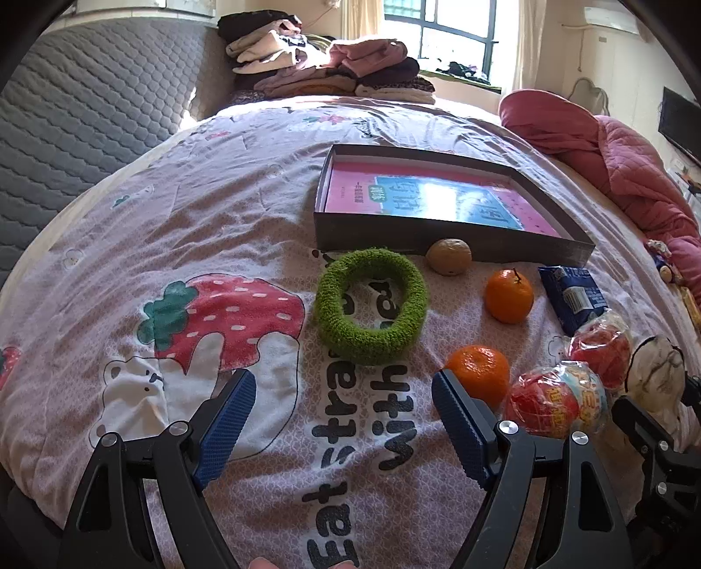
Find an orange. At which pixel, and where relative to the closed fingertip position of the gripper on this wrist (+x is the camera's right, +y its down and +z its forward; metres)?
(478, 372), offset (0.067, 0.002, -0.008)

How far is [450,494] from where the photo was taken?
0.098 m

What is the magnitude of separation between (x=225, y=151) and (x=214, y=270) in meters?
0.348

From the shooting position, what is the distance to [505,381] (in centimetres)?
12.1

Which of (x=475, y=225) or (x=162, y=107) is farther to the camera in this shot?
(x=162, y=107)

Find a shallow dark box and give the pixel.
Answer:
[394, 237]

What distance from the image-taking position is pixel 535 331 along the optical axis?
0.522 ft

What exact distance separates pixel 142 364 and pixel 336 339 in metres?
0.127

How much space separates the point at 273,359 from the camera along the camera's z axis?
14.6 centimetres

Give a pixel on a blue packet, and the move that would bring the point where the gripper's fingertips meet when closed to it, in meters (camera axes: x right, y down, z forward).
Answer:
[572, 298], offset (0.180, -0.036, 0.029)

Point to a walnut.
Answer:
(449, 257)

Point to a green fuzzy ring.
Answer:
(372,307)

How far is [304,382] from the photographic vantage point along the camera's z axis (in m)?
0.140

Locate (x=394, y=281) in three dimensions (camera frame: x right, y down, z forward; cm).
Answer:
(3.2, -1.3, 17.9)

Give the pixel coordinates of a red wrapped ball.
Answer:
[603,350]

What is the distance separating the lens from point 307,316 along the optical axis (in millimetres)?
166

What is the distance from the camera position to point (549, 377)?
0.103 metres

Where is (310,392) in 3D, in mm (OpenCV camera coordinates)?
(-19, 49, 137)

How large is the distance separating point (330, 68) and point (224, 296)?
1.341 meters

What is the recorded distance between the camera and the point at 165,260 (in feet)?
0.687

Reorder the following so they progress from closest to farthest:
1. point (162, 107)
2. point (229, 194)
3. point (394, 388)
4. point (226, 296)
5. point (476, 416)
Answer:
point (476, 416), point (394, 388), point (226, 296), point (229, 194), point (162, 107)

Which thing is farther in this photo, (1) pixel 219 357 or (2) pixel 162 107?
(2) pixel 162 107

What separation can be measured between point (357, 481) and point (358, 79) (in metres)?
1.359
